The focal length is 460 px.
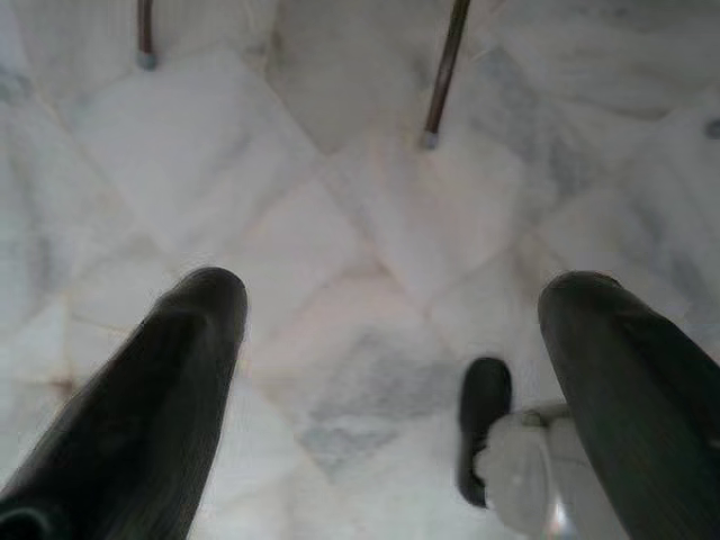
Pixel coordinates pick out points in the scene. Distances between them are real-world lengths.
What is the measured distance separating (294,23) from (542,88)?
39.6cm

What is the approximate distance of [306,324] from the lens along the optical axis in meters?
0.645

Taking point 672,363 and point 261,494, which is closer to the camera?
point 672,363

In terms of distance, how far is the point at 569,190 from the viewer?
66.3 centimetres

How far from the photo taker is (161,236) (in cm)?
67.0

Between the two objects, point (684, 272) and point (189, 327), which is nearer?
point (189, 327)

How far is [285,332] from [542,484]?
0.435 m

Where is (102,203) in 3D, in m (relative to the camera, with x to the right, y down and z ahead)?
(-0.387, -0.101, 0.680)

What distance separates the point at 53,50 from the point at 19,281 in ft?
1.210

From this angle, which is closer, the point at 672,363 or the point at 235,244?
the point at 672,363

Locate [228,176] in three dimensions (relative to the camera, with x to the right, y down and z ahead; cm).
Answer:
(-19.8, -14.0, 67.8)

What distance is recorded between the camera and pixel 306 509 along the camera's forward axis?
2.015ft

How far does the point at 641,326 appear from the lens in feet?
0.243

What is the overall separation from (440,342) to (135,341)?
0.590m

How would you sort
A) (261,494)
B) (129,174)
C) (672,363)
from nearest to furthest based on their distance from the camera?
(672,363)
(261,494)
(129,174)

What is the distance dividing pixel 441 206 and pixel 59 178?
0.574 meters

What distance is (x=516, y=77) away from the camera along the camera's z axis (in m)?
0.691

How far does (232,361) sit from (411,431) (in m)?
0.576

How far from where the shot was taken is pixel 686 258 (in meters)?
0.646

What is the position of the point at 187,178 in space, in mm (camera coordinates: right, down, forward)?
(-260, -138, 681)

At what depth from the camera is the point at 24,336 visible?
65.5cm

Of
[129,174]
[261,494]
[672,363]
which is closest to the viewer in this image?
[672,363]

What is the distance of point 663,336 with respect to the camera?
71mm
